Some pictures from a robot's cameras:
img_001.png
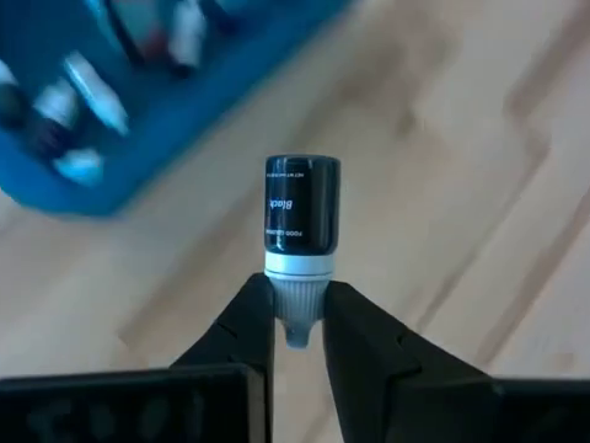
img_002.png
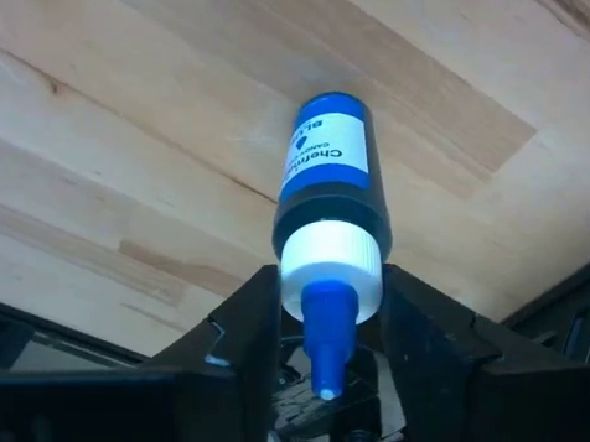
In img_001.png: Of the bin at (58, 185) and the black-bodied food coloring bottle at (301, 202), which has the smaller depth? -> black-bodied food coloring bottle
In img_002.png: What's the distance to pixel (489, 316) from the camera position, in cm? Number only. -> 24.4
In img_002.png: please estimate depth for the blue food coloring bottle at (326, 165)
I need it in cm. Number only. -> 12.0
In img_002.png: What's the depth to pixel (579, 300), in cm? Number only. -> 21.1
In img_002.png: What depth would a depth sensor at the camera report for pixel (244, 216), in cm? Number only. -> 21.1
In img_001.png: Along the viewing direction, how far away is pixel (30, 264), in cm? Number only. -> 21.5
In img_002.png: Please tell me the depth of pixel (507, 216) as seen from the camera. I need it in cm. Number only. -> 19.5
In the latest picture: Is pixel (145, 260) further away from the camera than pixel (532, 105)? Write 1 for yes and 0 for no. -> 1
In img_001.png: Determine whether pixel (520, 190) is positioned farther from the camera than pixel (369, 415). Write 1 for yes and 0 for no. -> 1
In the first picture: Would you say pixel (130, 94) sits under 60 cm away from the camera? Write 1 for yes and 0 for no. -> 1
